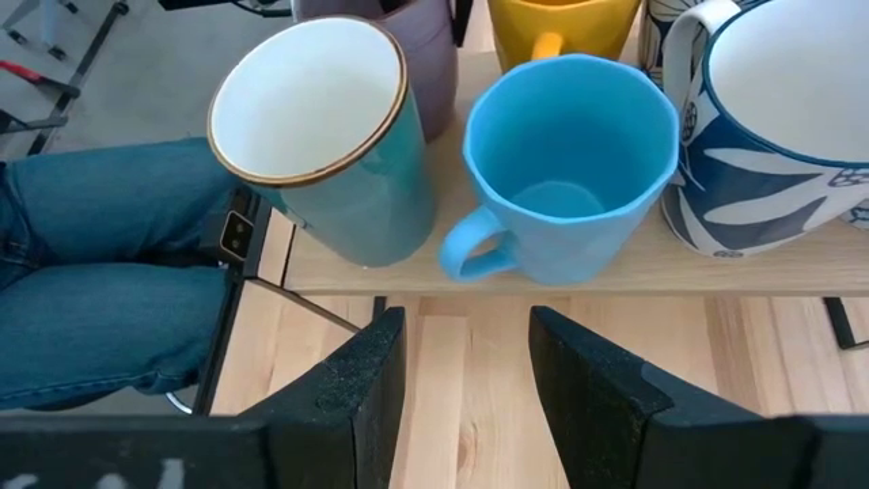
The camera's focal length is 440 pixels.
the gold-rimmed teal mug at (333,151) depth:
191 millimetres
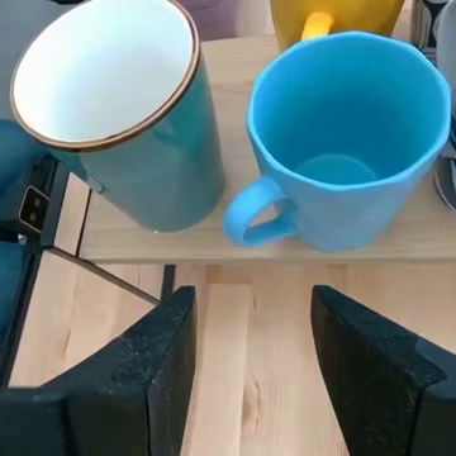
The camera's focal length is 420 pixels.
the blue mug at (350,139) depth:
268 millimetres
